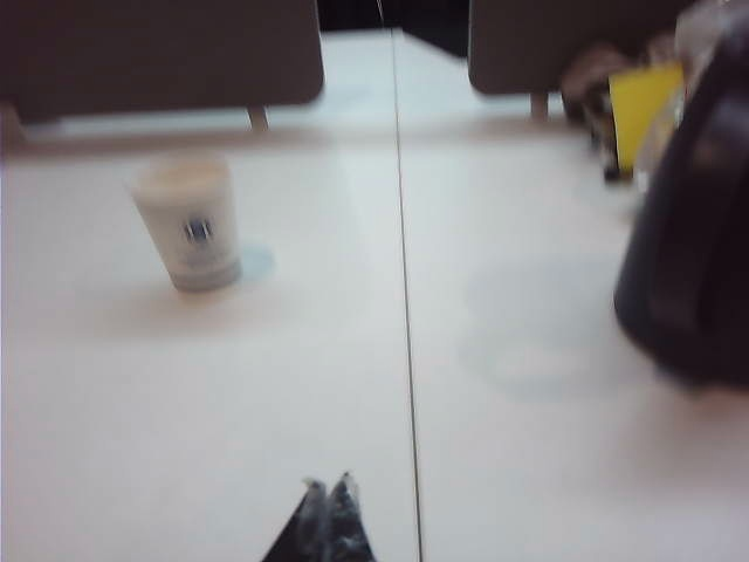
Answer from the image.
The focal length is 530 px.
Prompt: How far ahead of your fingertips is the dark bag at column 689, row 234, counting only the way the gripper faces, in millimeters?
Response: 178 mm

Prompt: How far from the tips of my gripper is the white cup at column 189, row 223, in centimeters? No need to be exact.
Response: 31 cm

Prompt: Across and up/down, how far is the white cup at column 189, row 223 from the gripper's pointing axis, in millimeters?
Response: 130 mm to the left / 79 mm down

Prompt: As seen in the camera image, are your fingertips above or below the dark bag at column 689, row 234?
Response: below

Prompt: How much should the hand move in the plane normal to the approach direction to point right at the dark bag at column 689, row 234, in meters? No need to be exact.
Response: 0.16 m to the right / 0.04 m down

